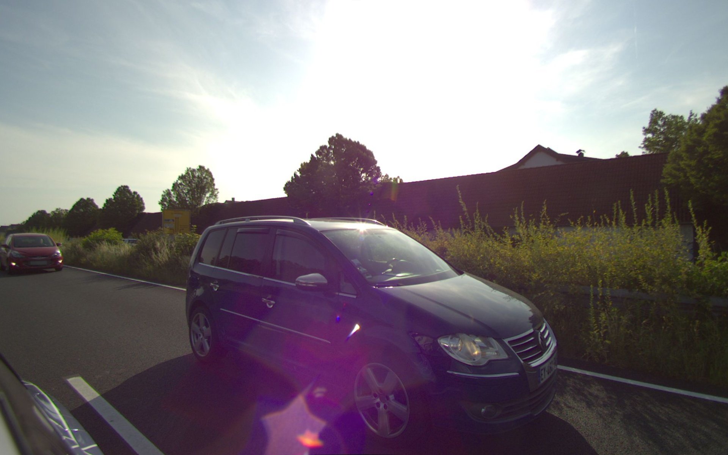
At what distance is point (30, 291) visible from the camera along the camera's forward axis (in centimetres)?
1038

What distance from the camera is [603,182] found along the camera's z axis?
22.2m

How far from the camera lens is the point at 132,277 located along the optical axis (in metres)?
13.3

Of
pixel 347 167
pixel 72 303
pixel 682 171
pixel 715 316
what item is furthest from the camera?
pixel 347 167

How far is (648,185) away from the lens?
67.4ft

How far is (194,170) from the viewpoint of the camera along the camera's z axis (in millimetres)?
54069

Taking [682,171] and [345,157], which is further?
[345,157]

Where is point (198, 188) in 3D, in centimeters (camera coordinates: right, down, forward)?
(-2207, -508, 5203)

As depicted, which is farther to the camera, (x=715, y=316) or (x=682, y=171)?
(x=682, y=171)

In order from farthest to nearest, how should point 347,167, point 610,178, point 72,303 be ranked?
point 347,167 > point 610,178 > point 72,303

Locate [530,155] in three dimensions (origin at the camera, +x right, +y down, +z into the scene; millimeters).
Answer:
(17878, -7131, 39272)

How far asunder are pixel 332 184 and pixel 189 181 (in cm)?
2999

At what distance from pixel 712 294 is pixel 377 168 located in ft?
98.9

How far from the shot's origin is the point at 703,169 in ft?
56.6

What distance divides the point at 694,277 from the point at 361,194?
30592 mm

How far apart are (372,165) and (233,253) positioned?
95.2ft

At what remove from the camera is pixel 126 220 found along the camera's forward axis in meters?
72.0

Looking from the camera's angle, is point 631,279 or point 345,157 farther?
point 345,157

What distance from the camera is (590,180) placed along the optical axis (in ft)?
74.8

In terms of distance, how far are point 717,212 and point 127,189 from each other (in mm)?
84543

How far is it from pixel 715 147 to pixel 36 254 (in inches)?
1235

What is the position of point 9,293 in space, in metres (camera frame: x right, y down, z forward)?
(-9.14, 1.72, 9.91)

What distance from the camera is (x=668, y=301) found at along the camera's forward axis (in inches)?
182
